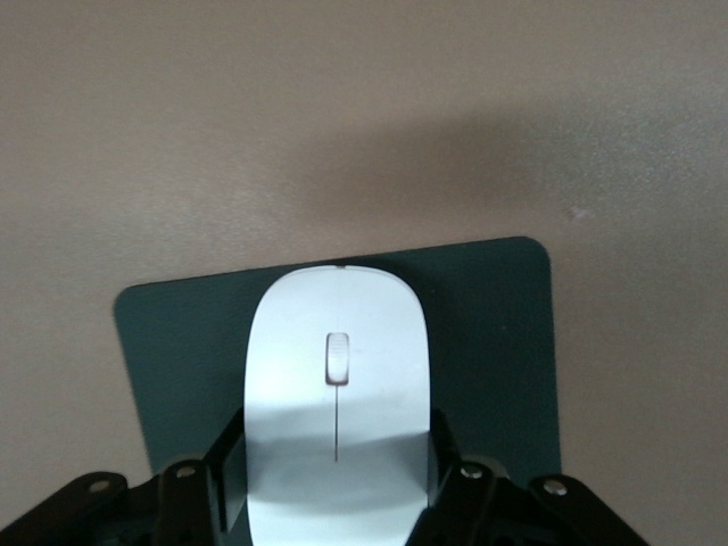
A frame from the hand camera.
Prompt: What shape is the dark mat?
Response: Rectangular with rounded corners.

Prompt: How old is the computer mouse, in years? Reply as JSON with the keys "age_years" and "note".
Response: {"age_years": null, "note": "The photo can't show how old the mouse is."}

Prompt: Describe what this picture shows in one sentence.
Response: A white computer mouse sits between the black fingers of a gripper, over a dark green mat on a plain beige-brown surface.

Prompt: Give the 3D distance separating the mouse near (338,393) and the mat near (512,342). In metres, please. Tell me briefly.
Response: Somewhere around 0.071 meters.

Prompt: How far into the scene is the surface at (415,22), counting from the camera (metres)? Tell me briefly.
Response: About 0.146 meters.

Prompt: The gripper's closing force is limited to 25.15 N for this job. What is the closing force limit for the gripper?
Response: The closing force limit is 25.15 N.

